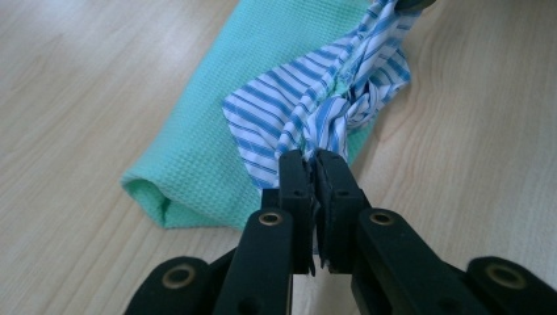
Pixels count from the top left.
If I'm looking through this camera, how far away is pixel <472, 204>?
[A] 5.3 inches
[B] 17.8 inches
[C] 9.7 inches
[D] 32.7 inches

A

In this picture, how far from the camera is the green towel at <217, 146>?
[A] 2.3 inches
[B] 3.7 inches
[C] 9.6 inches
[D] 5.9 inches

D

Tell me which of pixel <289, 43> and pixel <531, 282> sits nearer to the lens.
[A] pixel <531, 282>
[B] pixel <289, 43>

A

